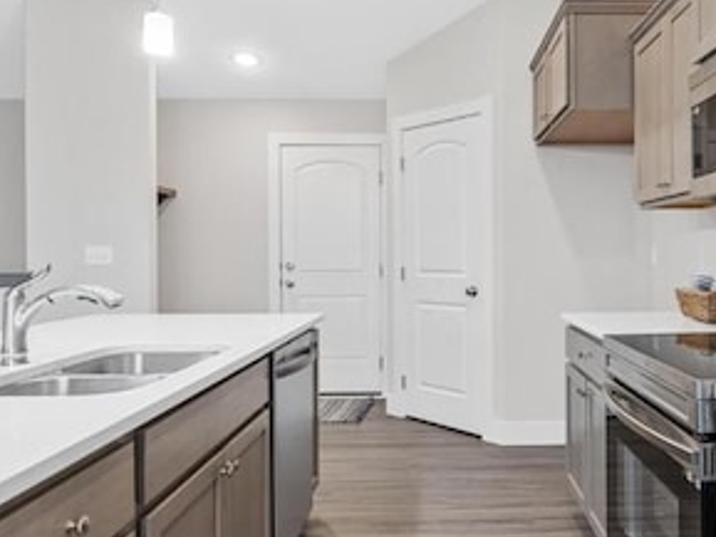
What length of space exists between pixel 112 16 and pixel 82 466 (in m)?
3.66

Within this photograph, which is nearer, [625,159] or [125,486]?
[125,486]

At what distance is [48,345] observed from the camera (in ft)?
7.44

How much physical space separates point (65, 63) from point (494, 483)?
3.40 m

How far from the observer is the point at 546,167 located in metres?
3.98

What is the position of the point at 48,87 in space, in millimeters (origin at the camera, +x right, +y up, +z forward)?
(-1765, 1059, 4259)

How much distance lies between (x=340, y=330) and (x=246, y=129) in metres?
1.82

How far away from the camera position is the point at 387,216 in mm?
5541

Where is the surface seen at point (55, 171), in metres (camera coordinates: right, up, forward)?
(-1.73, 0.57, 4.27)

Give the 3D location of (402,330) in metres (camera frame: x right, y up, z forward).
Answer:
(0.34, -0.43, 4.86)

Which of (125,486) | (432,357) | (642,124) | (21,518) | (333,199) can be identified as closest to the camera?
(21,518)

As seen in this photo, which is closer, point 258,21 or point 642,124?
point 642,124

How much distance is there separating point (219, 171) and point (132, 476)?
4.70 m

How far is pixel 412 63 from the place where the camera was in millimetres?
4724

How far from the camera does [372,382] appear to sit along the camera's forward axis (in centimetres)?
570

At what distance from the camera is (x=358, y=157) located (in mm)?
5678

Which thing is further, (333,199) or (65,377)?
(333,199)

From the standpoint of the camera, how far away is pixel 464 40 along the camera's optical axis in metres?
4.29

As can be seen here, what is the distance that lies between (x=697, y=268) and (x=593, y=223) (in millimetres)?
964

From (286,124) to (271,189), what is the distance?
0.55m

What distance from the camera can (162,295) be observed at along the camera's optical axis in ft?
19.4

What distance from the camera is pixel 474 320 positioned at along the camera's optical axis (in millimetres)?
4273

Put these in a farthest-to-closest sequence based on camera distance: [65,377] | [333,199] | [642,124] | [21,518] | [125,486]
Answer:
[333,199], [642,124], [65,377], [125,486], [21,518]
